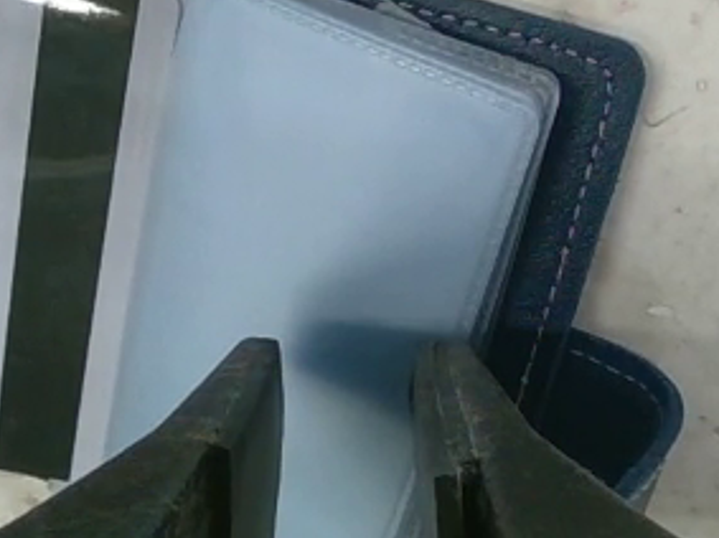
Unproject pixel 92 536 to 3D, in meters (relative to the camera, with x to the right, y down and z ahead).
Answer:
(-0.020, 0.020, 0.083)

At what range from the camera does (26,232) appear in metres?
0.164

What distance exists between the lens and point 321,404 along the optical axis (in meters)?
0.159

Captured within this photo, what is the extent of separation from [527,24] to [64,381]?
0.294 feet

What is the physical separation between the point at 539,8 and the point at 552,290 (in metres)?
0.038

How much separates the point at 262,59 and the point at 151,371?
5.3 cm

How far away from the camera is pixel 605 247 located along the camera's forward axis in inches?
5.83

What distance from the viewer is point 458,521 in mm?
95

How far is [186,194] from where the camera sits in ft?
0.510

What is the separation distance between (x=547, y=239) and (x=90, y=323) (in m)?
0.070

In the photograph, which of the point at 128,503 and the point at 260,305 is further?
the point at 260,305

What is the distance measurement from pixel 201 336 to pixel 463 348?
0.043 metres

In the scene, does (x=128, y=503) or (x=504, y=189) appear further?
(x=504, y=189)

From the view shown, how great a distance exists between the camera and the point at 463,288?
14.6cm

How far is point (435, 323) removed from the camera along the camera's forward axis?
0.149 m

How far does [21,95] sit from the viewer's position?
15.5 centimetres

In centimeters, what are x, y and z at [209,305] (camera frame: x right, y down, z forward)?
(-2.1, 0.5, 16.0)

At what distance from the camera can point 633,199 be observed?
14.4 cm

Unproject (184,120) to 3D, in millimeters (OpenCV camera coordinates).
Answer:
(-24, -21, 152)
